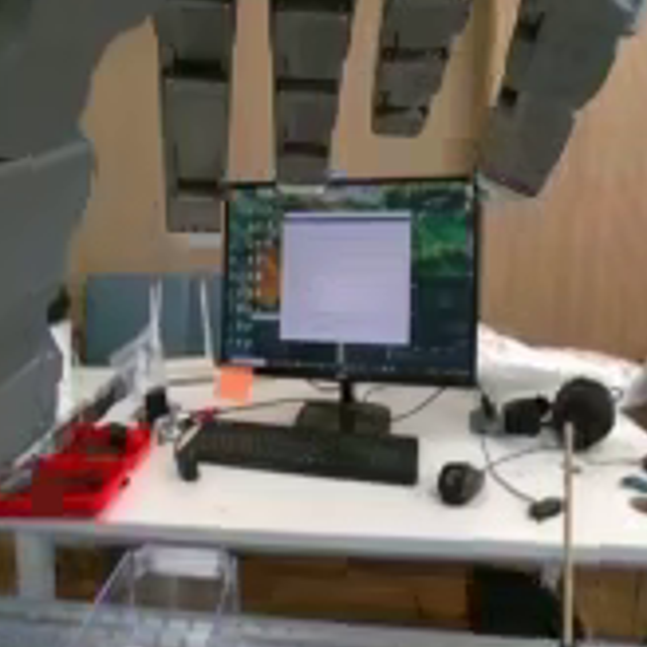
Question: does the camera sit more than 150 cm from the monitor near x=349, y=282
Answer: No

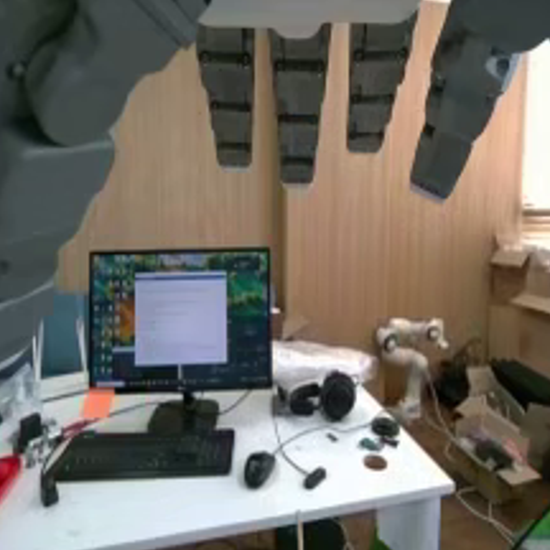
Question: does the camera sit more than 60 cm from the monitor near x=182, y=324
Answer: Yes

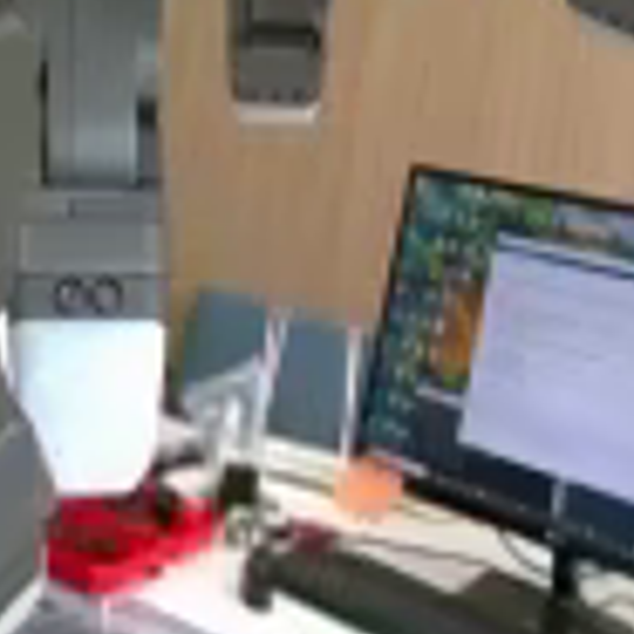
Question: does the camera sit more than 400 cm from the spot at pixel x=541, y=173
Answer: No

